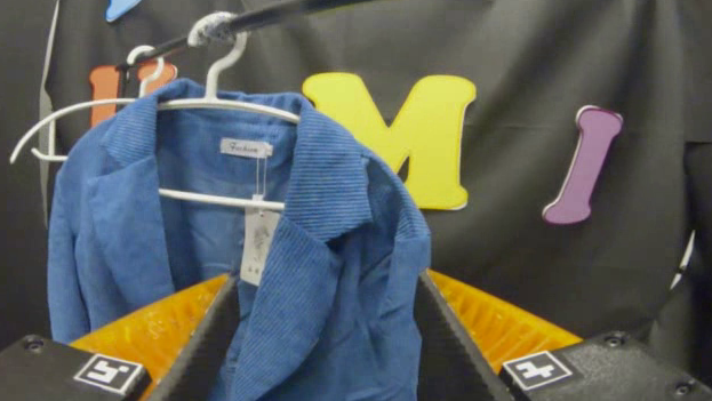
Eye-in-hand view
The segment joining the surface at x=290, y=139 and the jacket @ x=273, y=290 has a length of 14.9 cm.
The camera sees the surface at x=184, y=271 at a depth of 35.6 cm.
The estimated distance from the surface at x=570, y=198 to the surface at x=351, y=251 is 60.2 cm.
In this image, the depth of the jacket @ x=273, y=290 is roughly 29.1 cm.
